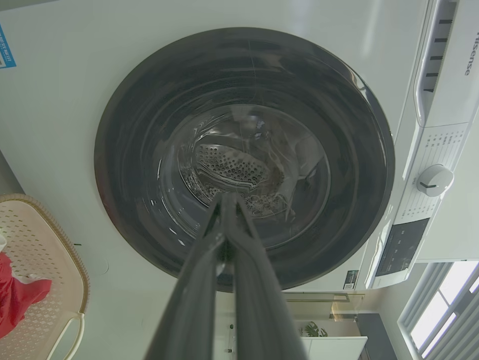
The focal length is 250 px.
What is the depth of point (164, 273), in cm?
57.6
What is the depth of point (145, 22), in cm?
31.3
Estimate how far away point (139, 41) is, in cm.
32.4
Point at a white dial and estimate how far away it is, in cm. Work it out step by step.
Position in the image: (434, 180)
Opposite edges: (425, 194), (444, 165)
Apparent size = sqrt((444 - 425)^2 + (194 - 165)^2) = 35 px
True size ≈ 5.8 cm
Depth = focal length * true size / apparent size = 250 * 5.8 / 35 = 41.4 cm
